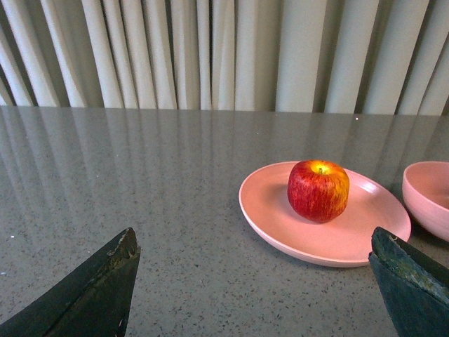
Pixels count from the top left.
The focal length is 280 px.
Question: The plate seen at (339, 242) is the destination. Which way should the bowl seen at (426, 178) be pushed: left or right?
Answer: left

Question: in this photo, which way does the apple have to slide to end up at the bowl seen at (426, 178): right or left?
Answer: right

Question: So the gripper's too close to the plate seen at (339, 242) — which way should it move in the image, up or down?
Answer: up

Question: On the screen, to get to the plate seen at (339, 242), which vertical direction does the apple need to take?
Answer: down

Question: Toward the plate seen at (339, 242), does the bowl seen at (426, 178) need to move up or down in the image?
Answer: down

